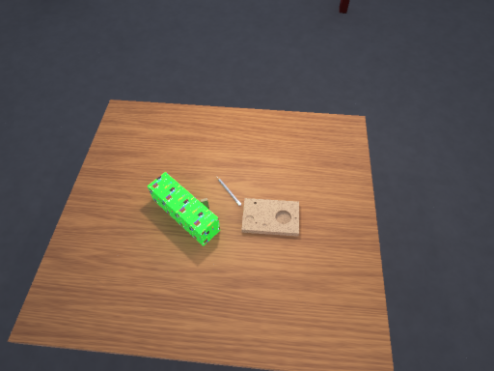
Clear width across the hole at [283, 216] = 2.0 inches
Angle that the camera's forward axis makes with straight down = 33 degrees
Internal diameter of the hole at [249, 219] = 1.1 inches
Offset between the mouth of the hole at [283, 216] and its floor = 0.6 inches
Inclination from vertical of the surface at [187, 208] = 90 degrees
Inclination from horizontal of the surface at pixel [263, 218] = 1 degree
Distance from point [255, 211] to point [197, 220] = 7.7 inches
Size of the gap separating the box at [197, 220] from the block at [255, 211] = 2.7 inches
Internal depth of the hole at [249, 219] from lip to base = 0.2 inches
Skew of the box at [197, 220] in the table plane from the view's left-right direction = 43 degrees
